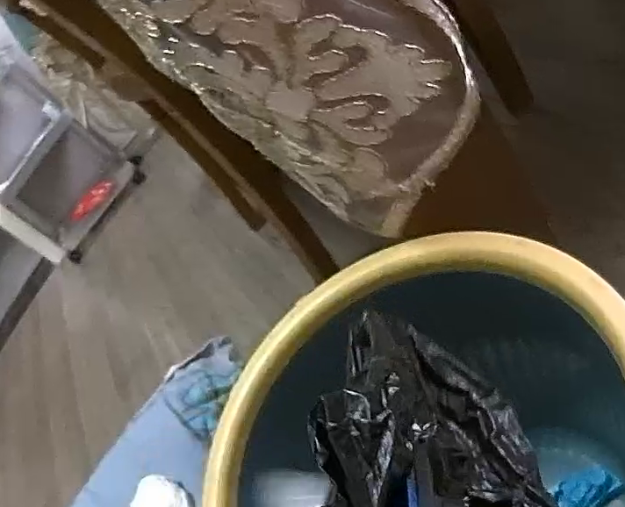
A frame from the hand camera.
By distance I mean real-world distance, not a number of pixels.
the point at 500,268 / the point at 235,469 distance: 194 millimetres
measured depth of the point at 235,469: 305 millimetres
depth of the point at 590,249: 530 millimetres
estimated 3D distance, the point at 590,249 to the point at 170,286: 788 millimetres
